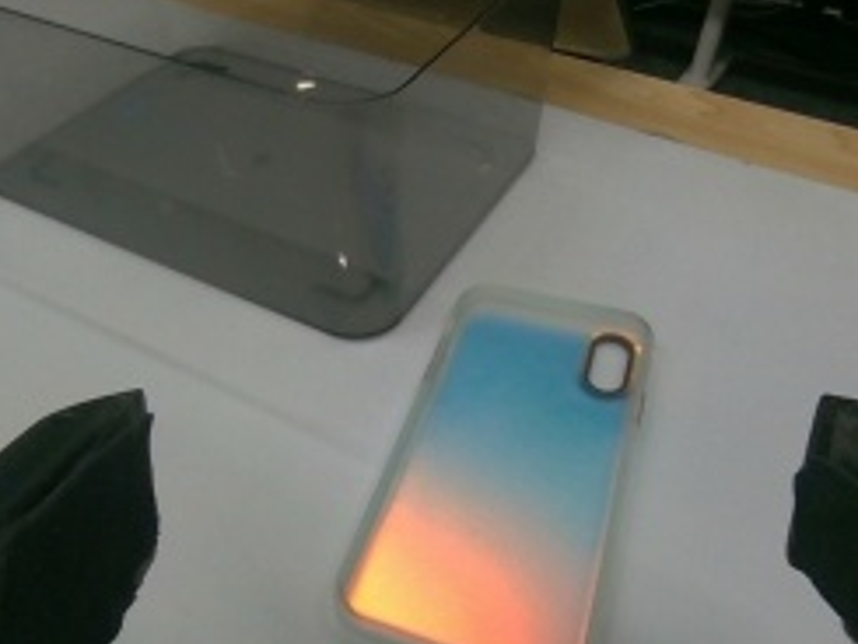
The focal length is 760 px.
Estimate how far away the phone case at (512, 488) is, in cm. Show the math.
Physical size ≈ 7.4 cm
Endpoints: (386, 463), (613, 508)
Apparent size = √((613 − 386)² + (508 − 463)²) = 231 px
Distance = focal length × physical size ÷ apparent size = 760 × 7.4 ÷ 231 = 24.3 cm
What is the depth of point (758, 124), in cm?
42.5
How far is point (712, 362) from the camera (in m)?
0.282
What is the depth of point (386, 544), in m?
0.235
